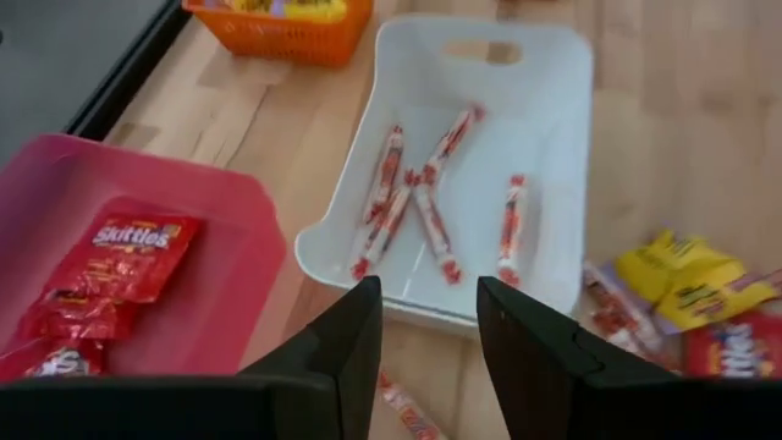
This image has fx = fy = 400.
To bring the tool in line with the red packet seen at column 117, row 267, nudge it left.
Centering the tool tip on the white bin seen at column 528, row 139 calls for a sideways translation of 93 mm to the right.
In the photo, the thin red-and-white candy stick seen at column 471, row 116 is found to the right of the gripper.
The red packet seen at column 117, row 267 has a depth from the camera of 272 mm.
Relative to the camera, the thin red-and-white candy stick seen at column 471, row 116 sits at a depth of 311 mm.
